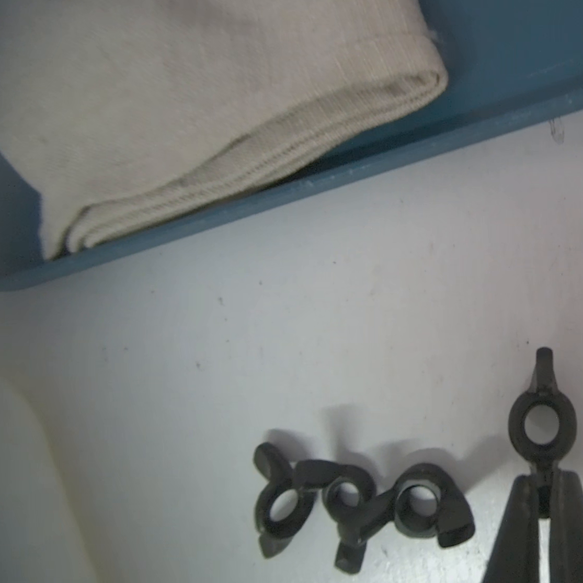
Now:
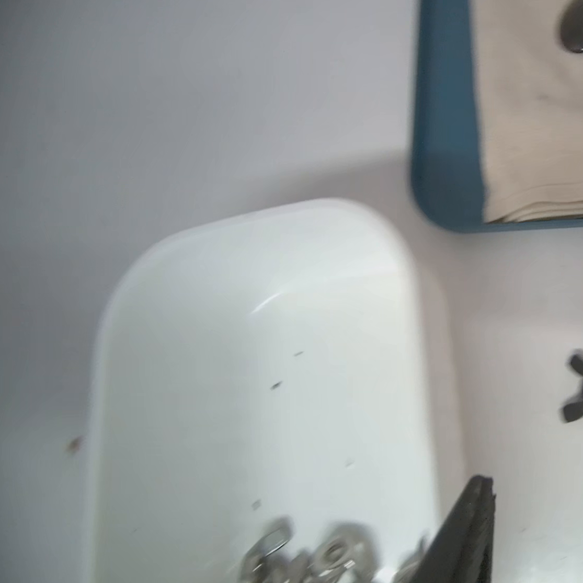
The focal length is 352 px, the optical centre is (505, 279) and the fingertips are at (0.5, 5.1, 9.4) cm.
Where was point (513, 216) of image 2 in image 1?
[74, 240]
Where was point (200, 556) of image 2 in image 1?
out of view
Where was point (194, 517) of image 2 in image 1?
out of view
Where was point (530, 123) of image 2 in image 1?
[40, 50]
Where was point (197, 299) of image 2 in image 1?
out of view
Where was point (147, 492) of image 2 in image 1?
out of view
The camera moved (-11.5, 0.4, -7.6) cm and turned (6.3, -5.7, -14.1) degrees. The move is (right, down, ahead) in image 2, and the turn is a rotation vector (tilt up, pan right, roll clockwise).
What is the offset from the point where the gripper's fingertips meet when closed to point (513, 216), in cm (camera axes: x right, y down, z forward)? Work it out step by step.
Match in image 1: (74, 240)
Lens distortion: small
Corrected for the turn = (74, 240) rotated by (-6.3, 5.7, 14.1) degrees = (174, 193)
Parallax in x = 174 - 513 = -339 px
Pixels from centre = 174 - 505 = -331 px
Depth = (focal length * move right - pixels from centre * move ahead) / parallax = (352 * (-11.5) - (-331) * (-7.6)) / (-339) = (-4048 - 2515.6) / (-339) = -6563.6 / (-339) = 19.4 cm
Right of the camera ~ 0.5 cm
Down from the camera ~ -3.2 cm
From the fingertips = (right, down, depth) - fingertips = (0.5, -3.2, 19.4) - (0.5, 5.1, 9.4) = (0.0, -8.3, 10.0) cm
Between the fingers? no
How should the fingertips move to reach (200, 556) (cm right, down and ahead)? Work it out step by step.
Match in image 1: out of view, so can't triangulate
Estimated depth ~ 18.9 cm
Right of the camera ~ -16.5 cm
Down from the camera ~ 13.9 cm
From the fingertips = (right, down, depth) - fingertips = (-16.5, 13.9, 18.9) - (0.5, 5.1, 9.4) = (-17.0, 8.8, 9.5) cm
Between the fingers? no
